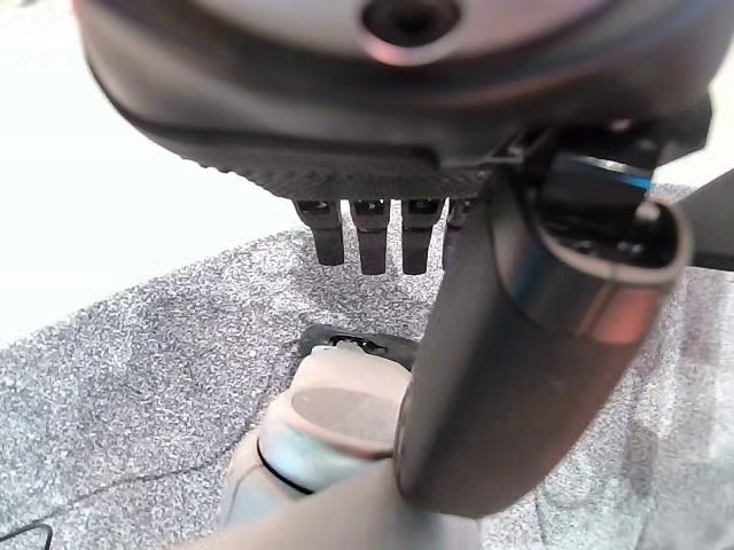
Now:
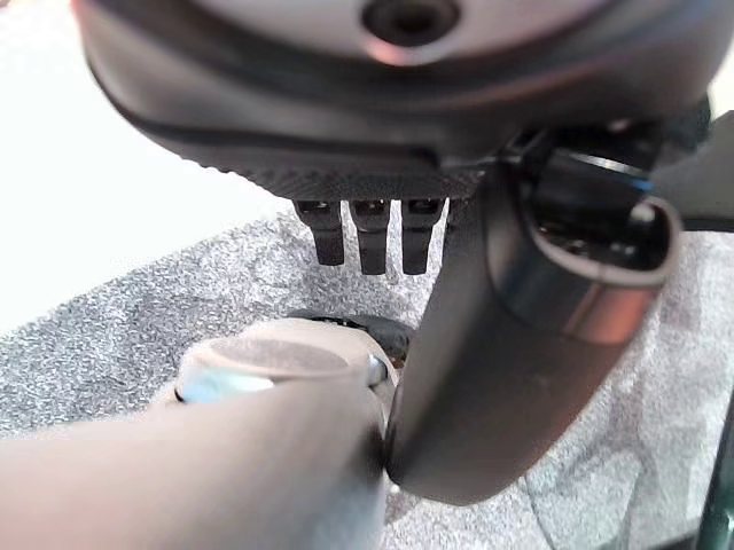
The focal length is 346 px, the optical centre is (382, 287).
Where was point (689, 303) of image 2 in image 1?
[710, 336]
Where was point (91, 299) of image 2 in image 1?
[111, 306]
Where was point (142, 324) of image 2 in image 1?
[162, 333]
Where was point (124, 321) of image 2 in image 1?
[144, 329]
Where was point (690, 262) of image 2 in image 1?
[712, 296]
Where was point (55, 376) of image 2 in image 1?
[72, 382]
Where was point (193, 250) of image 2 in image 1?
[216, 260]
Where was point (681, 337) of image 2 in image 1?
[700, 371]
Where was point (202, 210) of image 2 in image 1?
[227, 221]
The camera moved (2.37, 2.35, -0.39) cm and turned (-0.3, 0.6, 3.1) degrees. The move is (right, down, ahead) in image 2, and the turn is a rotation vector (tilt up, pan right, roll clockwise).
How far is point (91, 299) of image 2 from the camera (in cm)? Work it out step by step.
Same point in image 1: (111, 306)
Lens distortion: small
Without the rotation = (111, 306) rotated by (0.3, -0.6, -3.1) degrees = (107, 319)
Disparity in y = 319 - 299 = 20 px
Pixels from centre = 319 - 287 = 32 px
Depth = (focal length * move down - pixels from centre * move ahead) / disparity = (346 * 2.35 - 32 * (-0.39)) / 20 = (813.1 - (-12.48)) / 20 = 825.58 / 20 = 41.3 cm
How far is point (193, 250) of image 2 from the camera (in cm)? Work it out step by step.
Same point in image 1: (216, 260)
Lens distortion: small
Without the rotation = (216, 260) rotated by (0.3, -0.6, -3.1) degrees = (210, 267)
Disparity in x = 210 - 193 = 17 px
Pixels from centre = 210 - 382 = -172 px
Depth = (focal length * move right - pixels from centre * move ahead) / disparity = (346 * 2.37 - (-172) * (-0.39)) / 17 = (820.02 - 67.08) / 17 = 752.94 / 17 = 44.3 cm
